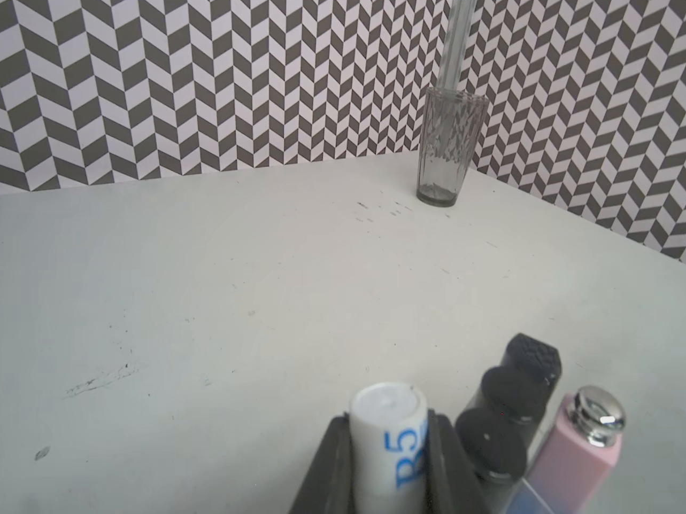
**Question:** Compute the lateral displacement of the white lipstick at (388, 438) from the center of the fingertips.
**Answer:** 0.1 inches to the right, more or less.

